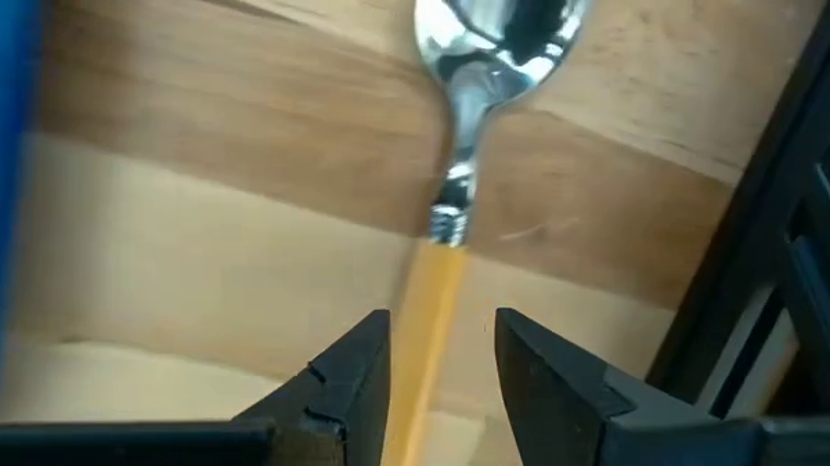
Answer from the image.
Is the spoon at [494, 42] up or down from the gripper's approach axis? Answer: up
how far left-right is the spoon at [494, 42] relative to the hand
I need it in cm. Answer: right: 1.3 cm
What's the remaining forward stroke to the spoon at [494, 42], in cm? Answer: 3.2 cm
